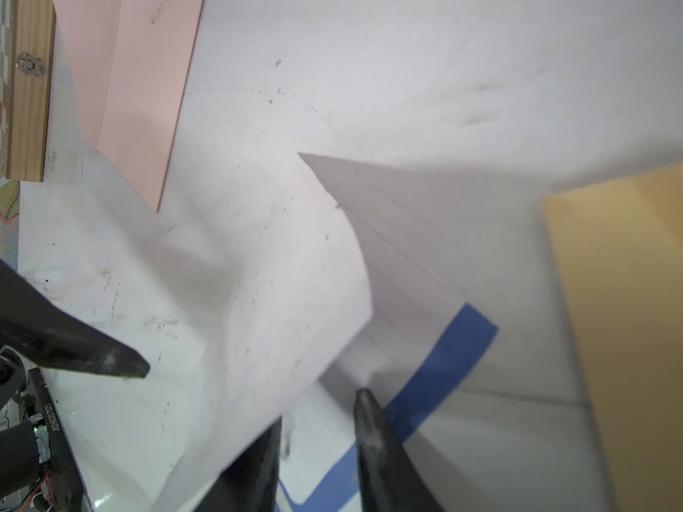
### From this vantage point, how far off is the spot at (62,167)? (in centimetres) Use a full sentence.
The spot at (62,167) appears at a camera distance of 26.9cm.

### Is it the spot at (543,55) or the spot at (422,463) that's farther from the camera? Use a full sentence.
In this photo, of the spot at (543,55) and the spot at (422,463), the more distant one is the spot at (422,463).

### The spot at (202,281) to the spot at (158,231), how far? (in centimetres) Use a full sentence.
A straight line from the spot at (202,281) to the spot at (158,231) would be 5.3cm long.

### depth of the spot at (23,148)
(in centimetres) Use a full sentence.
The spot at (23,148) lies at roughly 28.8cm from the camera.

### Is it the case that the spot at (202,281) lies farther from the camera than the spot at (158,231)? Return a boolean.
False

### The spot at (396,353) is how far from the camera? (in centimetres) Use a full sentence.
The camera sees the spot at (396,353) at a depth of 9.2cm.

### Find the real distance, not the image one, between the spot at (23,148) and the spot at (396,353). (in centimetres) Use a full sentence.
Taking depth into account, the spot at (23,148) and the spot at (396,353) are 44.6cm apart.

